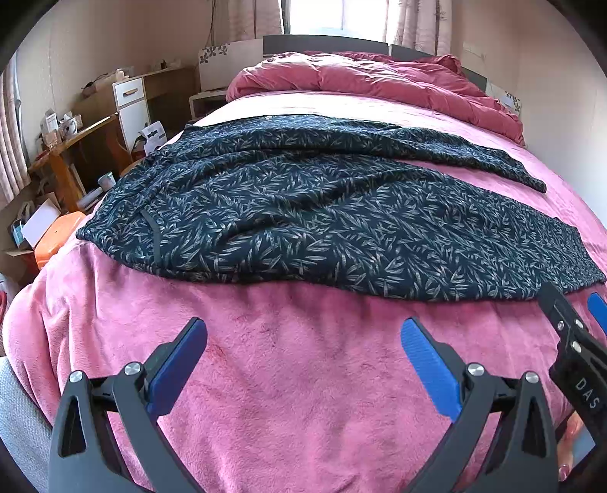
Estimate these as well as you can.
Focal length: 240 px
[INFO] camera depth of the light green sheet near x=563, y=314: light green sheet not visible
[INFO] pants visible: true
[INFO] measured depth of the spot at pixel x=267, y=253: 0.161 meters
